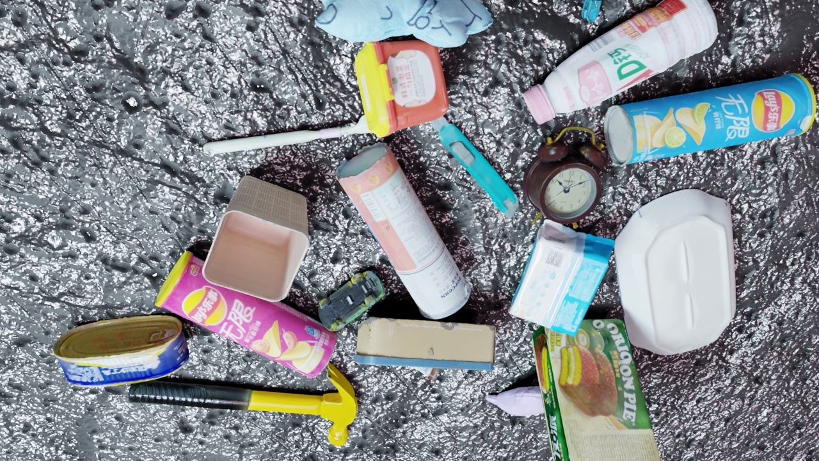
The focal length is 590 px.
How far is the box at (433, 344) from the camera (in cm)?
74.1
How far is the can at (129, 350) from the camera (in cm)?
71.3
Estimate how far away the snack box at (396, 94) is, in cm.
59.7
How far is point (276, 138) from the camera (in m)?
0.634
